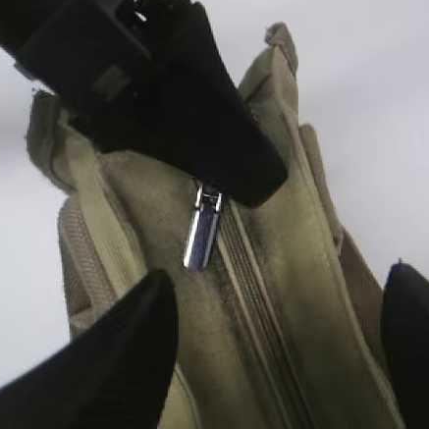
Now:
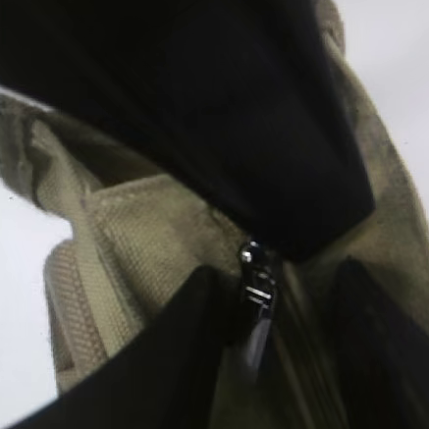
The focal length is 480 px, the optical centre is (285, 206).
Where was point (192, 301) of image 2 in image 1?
on the gripper
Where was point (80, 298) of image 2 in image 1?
[84, 231]
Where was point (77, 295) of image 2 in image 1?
[81, 229]
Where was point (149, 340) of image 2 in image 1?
on the gripper
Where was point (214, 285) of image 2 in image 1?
on the gripper
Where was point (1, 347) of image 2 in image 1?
[25, 311]
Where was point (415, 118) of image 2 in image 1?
[377, 128]
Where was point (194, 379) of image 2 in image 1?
on the gripper
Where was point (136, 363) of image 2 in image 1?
on the gripper
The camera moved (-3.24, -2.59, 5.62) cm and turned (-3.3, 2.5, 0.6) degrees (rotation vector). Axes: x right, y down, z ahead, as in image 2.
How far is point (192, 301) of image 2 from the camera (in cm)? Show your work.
Match in image 1: it moves with the camera, so can't triangulate
Depth: about 9.8 cm
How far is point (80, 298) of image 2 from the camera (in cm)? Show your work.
Match in image 1: (84, 231)
Lens distortion: small
Without the rotation = (84, 231) rotated by (3.3, -2.5, -0.6) degrees = (59, 206)
Parallax in y = 206 - 298 = -92 px
Pixels from centre = 206 - 206 = 0 px
Depth = (focal length * move down - pixels from centre * move ahead) / parallax = (480 * (-2.59) - 0 * 5.62) / (-92) = (-1243.2 - 0) / (-92) = -1243.2 / (-92) = 13.5 cm
